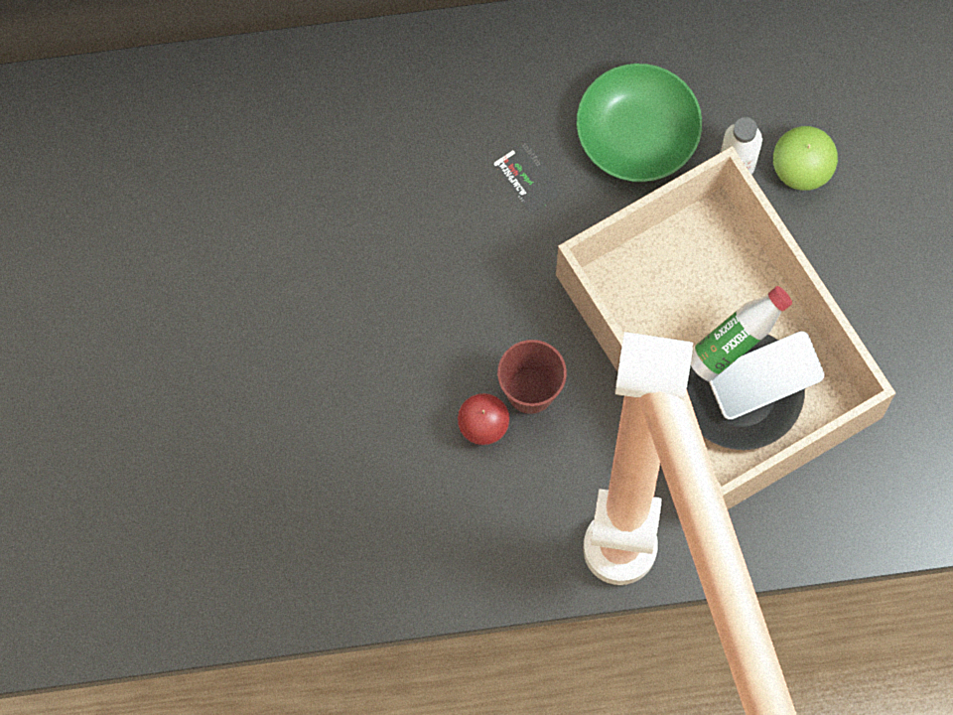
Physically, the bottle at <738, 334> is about 0.15 m in length.
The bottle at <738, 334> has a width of 0.05 m.
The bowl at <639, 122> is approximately 0.16 m in width.
